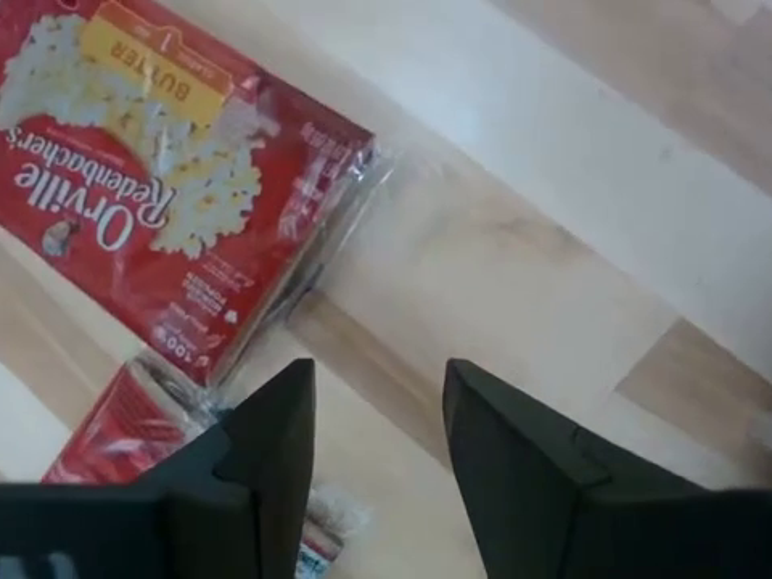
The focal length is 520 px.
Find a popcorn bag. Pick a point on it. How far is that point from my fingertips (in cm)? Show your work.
Where the fingertips would meet: at (382, 382), depth ≈ 10.9 cm
Popcorn bag: at (166, 169), depth ≈ 16.6 cm
Ahead = object depth − fingertip depth = 16.6 − 10.9 = 5.7 cm
Right of the fingertips ≈ -6.3 cm
Down from the fingertips ≈ -5.8 cm
Total distance = √(ahead² + right² + down²) = √(5.7² + (-6.3)² + (-5.8)²) = 10.3 cm
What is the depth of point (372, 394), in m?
0.19
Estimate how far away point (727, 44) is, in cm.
16.1
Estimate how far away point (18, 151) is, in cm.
18.1
